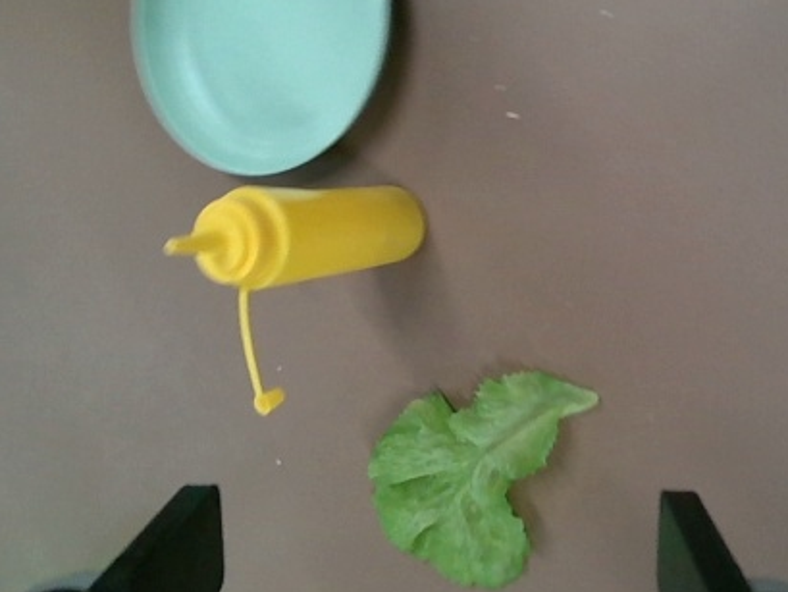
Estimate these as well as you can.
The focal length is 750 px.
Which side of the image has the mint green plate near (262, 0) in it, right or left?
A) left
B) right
A
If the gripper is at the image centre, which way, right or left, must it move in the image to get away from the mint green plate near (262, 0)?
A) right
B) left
A
